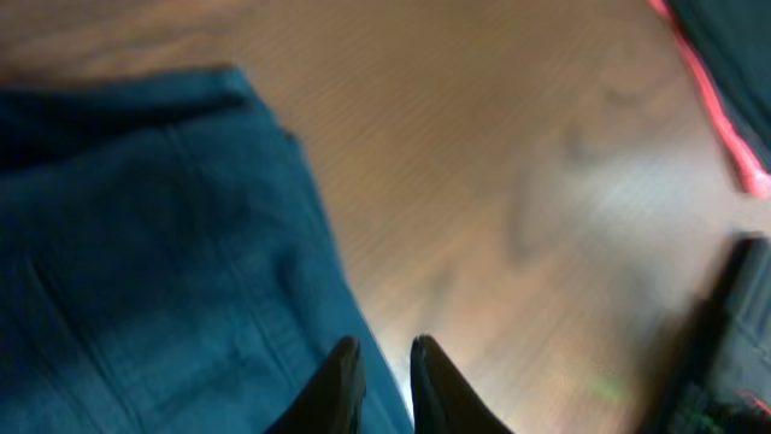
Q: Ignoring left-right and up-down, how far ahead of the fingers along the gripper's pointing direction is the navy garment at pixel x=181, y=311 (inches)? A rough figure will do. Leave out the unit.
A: 3
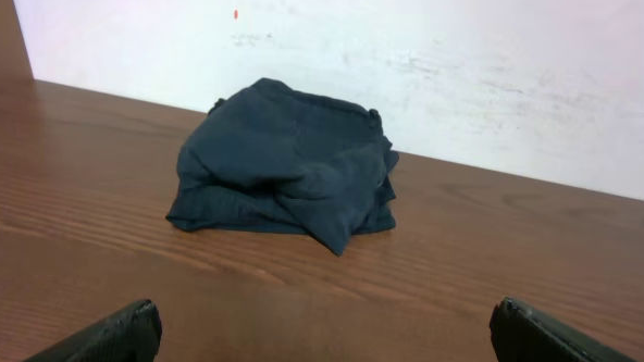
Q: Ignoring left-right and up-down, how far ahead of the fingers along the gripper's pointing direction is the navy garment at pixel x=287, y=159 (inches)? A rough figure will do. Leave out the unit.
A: 11
